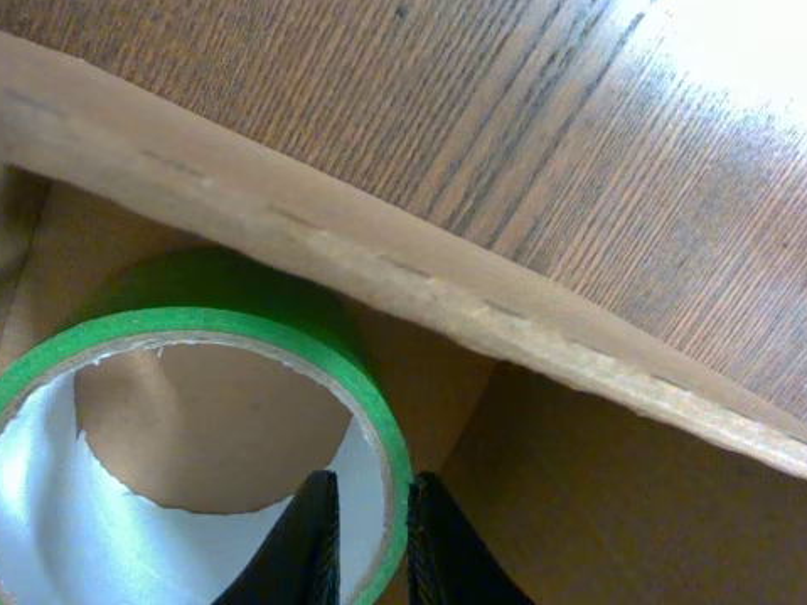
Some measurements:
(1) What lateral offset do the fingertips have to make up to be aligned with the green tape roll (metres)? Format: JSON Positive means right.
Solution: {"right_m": -0.032}
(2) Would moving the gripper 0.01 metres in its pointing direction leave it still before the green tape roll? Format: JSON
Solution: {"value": true}
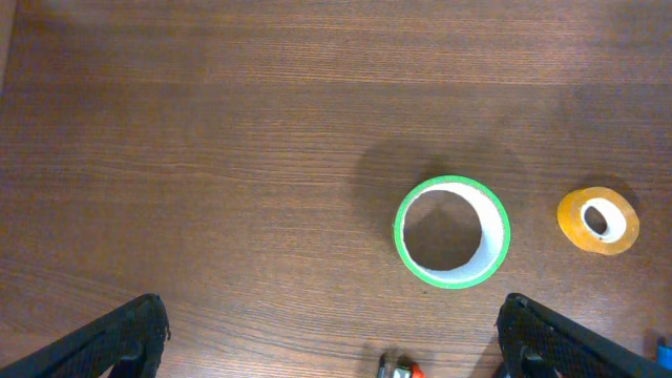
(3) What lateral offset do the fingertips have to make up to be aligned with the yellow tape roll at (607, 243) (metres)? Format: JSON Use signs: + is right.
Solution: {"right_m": 0.228}
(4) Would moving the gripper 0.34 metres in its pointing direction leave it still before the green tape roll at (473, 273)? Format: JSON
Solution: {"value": false}
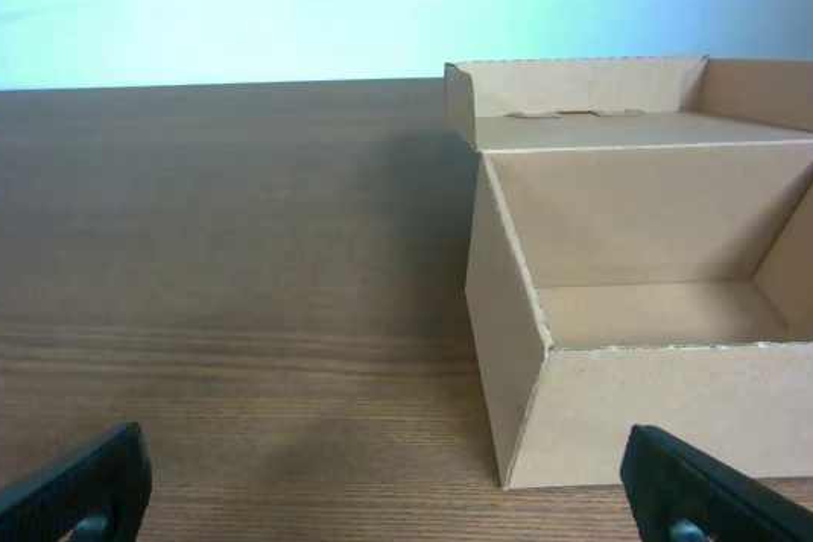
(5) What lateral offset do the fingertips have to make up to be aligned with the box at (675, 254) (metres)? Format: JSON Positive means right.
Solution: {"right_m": 0.179}
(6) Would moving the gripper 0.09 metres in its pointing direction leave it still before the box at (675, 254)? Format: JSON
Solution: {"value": true}
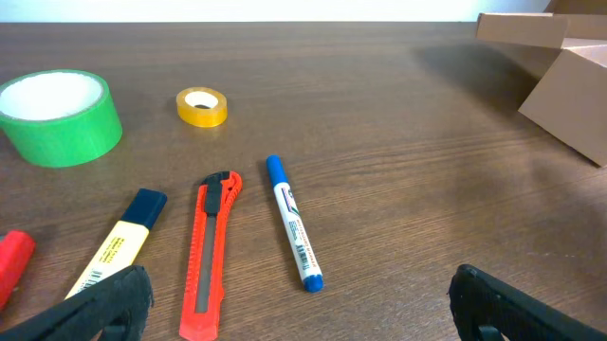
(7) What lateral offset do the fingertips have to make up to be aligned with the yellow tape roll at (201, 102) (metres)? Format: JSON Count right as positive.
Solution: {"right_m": -0.121}
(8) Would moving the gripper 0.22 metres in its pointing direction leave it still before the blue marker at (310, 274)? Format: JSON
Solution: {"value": false}
